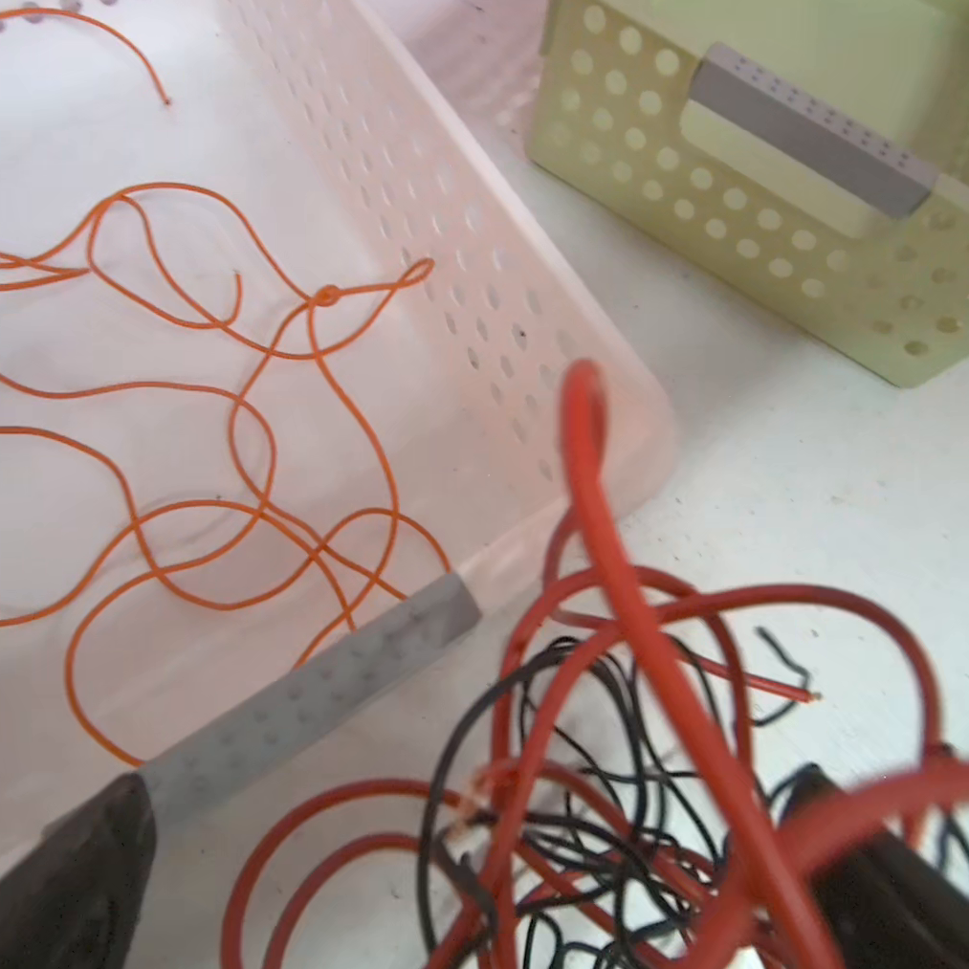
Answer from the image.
Input: Which side should the gripper move toward to decrease its distance from the pale green basket seen at column 858, row 82?
Output: right
Input: Up or down: which image direction moves the gripper away from the pale green basket seen at column 858, row 82?
Output: down
